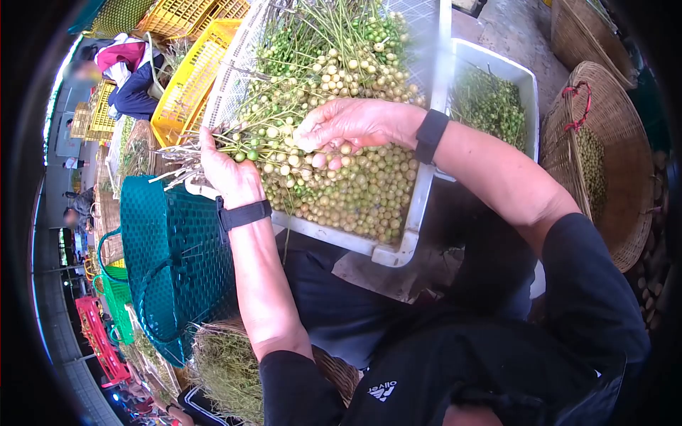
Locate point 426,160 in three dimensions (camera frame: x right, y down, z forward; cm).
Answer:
(9.1, -5.7, 23.6)

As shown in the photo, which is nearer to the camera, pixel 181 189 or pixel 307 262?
pixel 307 262

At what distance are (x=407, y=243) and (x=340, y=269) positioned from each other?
469 millimetres

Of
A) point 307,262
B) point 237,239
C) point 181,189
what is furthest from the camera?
point 181,189

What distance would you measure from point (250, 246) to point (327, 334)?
0.191 m

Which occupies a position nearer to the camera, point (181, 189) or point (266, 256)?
point (266, 256)

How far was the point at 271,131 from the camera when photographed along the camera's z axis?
0.278 meters

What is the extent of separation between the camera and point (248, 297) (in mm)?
248

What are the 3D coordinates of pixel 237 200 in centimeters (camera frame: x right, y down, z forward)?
(-13.1, -1.0, 23.9)

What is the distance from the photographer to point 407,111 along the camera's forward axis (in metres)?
0.213

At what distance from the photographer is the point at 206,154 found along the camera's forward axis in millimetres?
233

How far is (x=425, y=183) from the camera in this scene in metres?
0.325

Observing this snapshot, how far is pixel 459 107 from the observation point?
17.39 inches

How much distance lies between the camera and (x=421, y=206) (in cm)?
33.0

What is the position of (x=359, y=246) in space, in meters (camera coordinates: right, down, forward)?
(0.022, 0.062, 0.366)

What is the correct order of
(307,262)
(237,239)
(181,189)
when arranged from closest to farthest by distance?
1. (237,239)
2. (307,262)
3. (181,189)

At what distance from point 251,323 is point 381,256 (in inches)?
8.54

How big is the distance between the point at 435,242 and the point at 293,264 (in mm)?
479

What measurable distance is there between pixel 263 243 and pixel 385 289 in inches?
21.92

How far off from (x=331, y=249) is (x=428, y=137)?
1.097 feet

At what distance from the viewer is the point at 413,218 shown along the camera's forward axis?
336 mm

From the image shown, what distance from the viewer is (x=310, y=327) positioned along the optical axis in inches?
11.85
